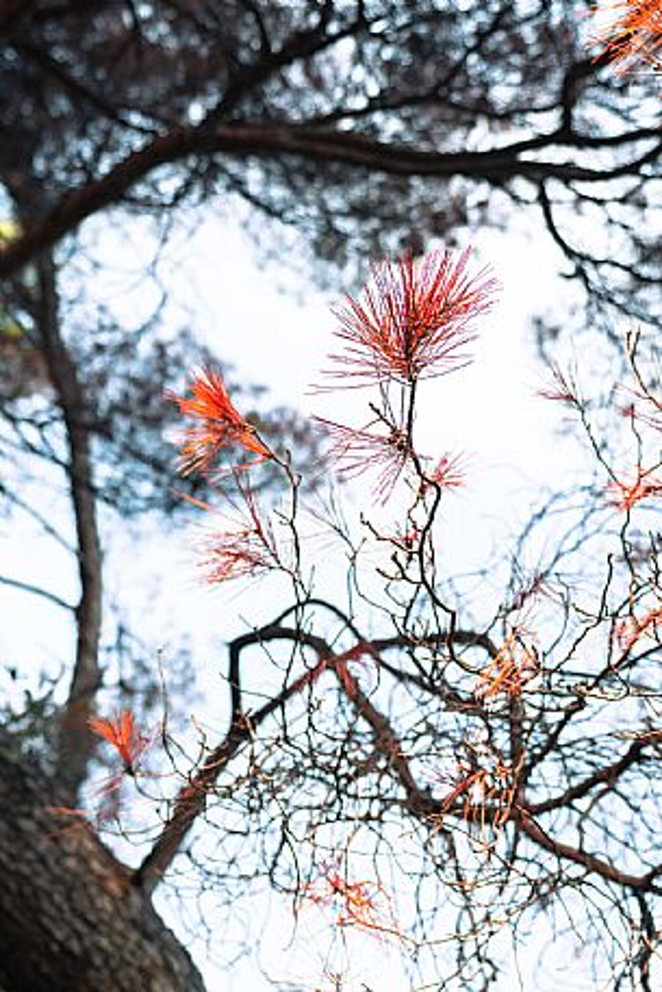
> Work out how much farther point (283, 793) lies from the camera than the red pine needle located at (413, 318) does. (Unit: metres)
Seen from the camera, point (283, 793) lies further off than the red pine needle located at (413, 318) by about 0.30 m.
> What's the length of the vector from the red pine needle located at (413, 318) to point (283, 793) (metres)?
A straight line from the red pine needle located at (413, 318) to point (283, 793) would be 0.56 m long.
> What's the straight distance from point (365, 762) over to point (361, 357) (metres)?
The distance from point (365, 762) to point (361, 357) is 0.50 m.
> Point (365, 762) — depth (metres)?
Point (365, 762) sits 2.32 m from the camera.
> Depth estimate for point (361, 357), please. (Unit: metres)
Measured from the camera, point (361, 357) is 2.02 m away.
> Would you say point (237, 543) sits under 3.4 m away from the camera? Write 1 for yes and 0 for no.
1
